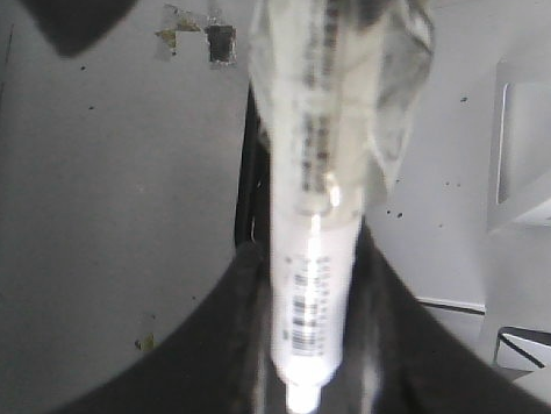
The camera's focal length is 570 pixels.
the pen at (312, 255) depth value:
3.8 in
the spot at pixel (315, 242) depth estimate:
3.8 in
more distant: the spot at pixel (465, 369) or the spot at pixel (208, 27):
The spot at pixel (208, 27)
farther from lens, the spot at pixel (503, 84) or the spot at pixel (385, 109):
The spot at pixel (503, 84)
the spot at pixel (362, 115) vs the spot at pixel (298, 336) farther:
The spot at pixel (298, 336)
